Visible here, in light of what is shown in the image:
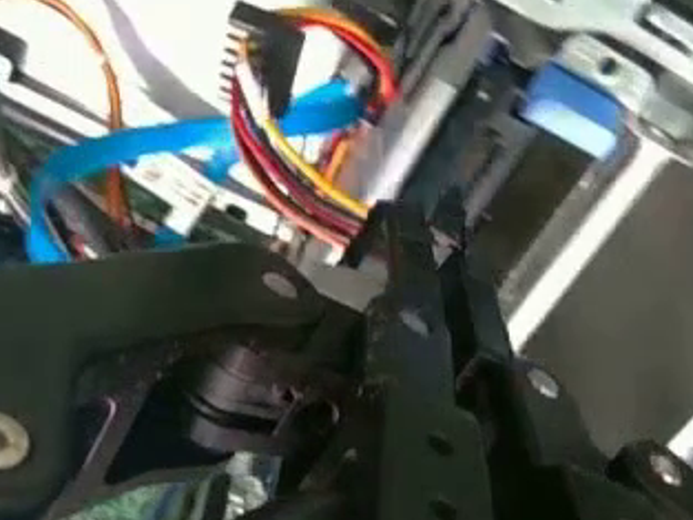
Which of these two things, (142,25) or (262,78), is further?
(142,25)

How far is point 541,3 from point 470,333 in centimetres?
5.2

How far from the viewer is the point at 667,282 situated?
0.248 m

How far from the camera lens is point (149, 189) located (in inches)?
10.82

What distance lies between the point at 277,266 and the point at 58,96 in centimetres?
23.0

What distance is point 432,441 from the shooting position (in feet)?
0.297

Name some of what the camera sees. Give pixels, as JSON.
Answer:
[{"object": "flat light-blue cable", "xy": [176, 136]}]

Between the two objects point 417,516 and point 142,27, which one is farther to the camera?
point 142,27

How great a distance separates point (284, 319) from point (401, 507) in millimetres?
36

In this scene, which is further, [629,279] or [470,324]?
[629,279]

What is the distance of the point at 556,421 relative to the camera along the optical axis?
118mm

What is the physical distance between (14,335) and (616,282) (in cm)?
23.3

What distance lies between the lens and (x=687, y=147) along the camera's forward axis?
163 mm

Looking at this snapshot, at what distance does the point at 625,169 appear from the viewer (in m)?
0.164

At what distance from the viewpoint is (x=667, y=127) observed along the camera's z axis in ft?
0.542

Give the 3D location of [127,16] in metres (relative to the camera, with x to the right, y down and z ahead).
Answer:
(-0.075, -0.084, 0.310)

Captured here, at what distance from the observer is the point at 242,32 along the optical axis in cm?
17.2

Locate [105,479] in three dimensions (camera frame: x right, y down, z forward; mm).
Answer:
(-27, 25, 98)
